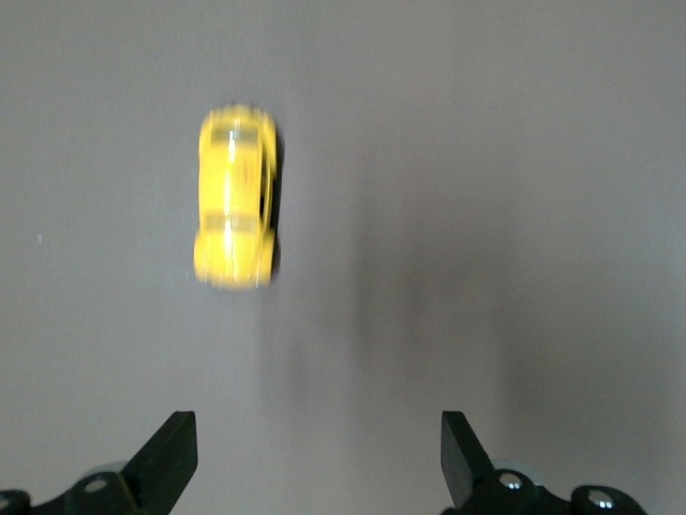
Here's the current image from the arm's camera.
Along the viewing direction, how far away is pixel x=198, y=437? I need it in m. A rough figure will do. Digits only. 0.27
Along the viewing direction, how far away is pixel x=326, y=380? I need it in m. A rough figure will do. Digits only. 0.28
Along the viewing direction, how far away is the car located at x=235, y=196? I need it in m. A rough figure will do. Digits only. 0.23
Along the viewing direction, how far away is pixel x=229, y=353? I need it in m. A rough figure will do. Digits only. 0.27
